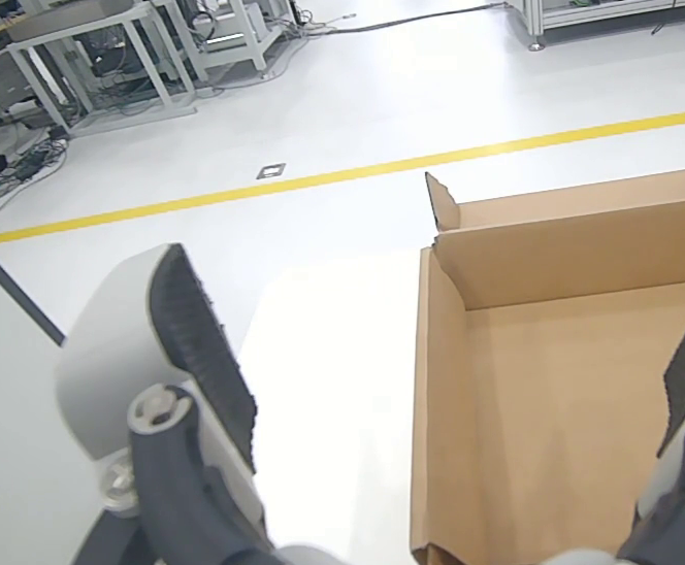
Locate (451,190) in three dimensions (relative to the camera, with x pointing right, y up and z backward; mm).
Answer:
(424, 363, -1899)

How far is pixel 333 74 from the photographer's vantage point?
3.25 metres

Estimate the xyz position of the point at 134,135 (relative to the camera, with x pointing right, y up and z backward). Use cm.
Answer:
(-129.8, 92.9, -335.0)

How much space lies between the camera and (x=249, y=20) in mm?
3472

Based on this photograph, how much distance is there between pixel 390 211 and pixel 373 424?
5.317ft

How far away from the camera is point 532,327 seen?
347 mm

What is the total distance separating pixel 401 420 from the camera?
0.34 metres

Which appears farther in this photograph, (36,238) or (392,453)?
(36,238)

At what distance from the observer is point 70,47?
150.00 inches

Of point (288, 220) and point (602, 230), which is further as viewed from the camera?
point (288, 220)

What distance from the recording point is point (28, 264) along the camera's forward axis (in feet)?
7.99

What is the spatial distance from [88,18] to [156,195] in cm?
164.6

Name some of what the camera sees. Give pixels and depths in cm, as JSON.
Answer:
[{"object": "cardboard box", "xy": [589, 394], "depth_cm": 29.1}]

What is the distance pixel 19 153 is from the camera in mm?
3701

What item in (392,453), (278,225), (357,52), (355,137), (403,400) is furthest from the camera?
(357,52)

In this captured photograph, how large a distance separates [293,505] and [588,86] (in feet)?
8.33

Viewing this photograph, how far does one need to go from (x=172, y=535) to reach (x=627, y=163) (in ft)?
6.62

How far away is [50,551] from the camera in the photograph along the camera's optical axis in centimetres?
51.6
